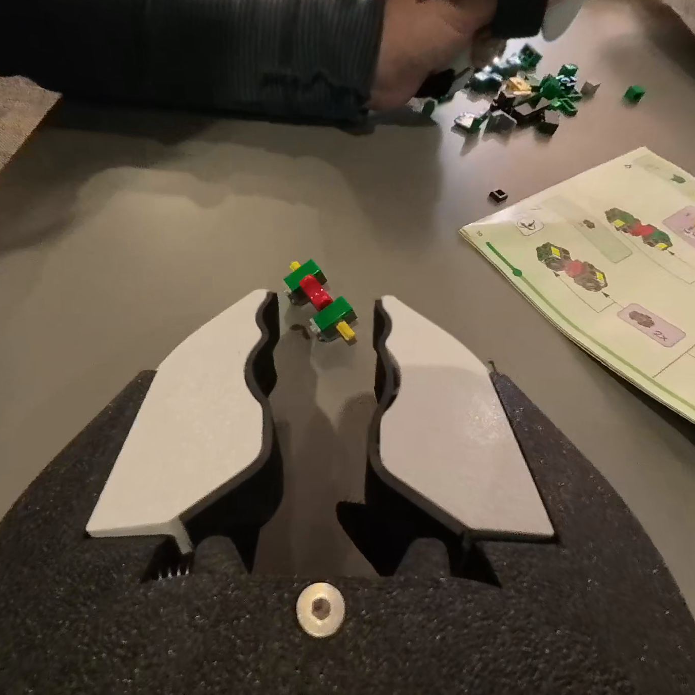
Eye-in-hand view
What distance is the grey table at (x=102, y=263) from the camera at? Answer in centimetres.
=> It's 19 centimetres away.
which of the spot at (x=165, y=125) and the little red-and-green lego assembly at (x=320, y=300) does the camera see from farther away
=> The spot at (x=165, y=125) is deeper.
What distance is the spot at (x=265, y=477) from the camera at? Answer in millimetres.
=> Depth: 71 millimetres.
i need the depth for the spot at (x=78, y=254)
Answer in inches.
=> I'd estimate 8 inches.
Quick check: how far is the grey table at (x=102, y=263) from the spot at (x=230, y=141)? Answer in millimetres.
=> About 114 millimetres, straight-line.
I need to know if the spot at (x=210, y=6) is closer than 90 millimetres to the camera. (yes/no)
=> no
